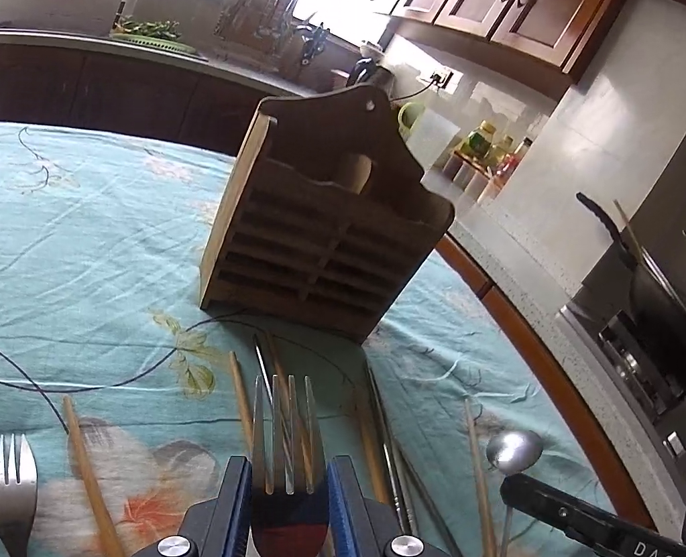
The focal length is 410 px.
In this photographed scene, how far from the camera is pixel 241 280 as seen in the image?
316 millimetres

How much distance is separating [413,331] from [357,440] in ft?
0.628

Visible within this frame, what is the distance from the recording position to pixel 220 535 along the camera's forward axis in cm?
7.2

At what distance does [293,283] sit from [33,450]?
0.711ft

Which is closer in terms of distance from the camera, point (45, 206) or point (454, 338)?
point (45, 206)

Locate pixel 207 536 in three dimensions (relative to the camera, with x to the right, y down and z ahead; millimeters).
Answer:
(-27, 52, 72)

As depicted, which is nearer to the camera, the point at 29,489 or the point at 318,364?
the point at 29,489

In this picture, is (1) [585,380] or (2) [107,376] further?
(1) [585,380]

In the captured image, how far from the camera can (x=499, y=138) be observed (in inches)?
61.86

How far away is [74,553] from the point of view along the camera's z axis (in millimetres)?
139

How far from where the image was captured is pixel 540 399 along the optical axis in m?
0.470

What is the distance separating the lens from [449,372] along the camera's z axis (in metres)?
0.425

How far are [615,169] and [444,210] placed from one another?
0.838 meters

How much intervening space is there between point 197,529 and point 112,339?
21.3 centimetres

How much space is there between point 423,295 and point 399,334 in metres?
0.132

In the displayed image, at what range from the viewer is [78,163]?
39.8 centimetres

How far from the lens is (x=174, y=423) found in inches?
9.07

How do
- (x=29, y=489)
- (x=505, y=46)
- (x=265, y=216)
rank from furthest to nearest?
1. (x=505, y=46)
2. (x=265, y=216)
3. (x=29, y=489)

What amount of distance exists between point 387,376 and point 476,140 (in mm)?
1342

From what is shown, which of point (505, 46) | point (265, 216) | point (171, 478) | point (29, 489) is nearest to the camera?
point (29, 489)

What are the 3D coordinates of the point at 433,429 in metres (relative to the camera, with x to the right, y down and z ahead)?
(0.078, 0.123, 0.337)

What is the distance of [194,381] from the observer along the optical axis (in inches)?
10.28

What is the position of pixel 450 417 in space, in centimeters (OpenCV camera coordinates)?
(9.9, 12.0, 36.1)
